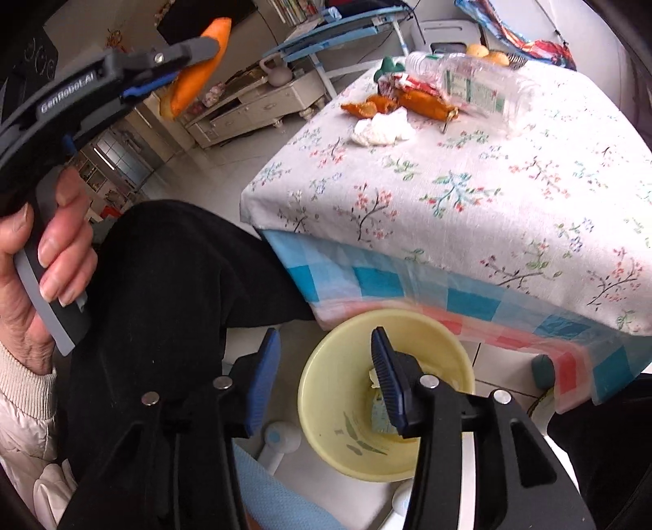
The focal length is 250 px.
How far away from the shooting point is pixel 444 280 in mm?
143

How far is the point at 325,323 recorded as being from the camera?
314mm

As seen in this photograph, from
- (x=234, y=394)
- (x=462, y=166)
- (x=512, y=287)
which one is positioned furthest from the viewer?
(x=462, y=166)

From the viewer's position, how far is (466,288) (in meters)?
0.135

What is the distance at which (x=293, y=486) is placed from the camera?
0.414 m

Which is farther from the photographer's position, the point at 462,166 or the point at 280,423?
the point at 280,423

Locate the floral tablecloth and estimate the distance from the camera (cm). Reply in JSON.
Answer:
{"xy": [489, 184], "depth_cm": 12.3}

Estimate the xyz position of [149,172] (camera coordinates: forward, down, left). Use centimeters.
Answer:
(371.9, -198.2, 344.6)

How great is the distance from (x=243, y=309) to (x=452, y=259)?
0.245 m

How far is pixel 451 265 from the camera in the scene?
130mm

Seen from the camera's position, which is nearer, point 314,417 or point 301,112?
point 314,417

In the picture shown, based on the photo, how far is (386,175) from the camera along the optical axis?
0.536 ft

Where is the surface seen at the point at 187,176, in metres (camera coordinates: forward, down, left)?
(2.152, -0.996, 1.416)

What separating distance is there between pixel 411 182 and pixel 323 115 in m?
0.210

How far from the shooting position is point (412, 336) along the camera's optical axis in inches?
9.82

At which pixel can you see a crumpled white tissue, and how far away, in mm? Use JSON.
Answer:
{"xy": [381, 129], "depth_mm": 183}

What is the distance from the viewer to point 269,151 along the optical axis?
4.800 feet

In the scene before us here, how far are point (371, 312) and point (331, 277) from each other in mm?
58

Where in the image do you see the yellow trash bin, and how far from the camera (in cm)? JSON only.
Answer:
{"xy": [338, 367], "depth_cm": 32.6}
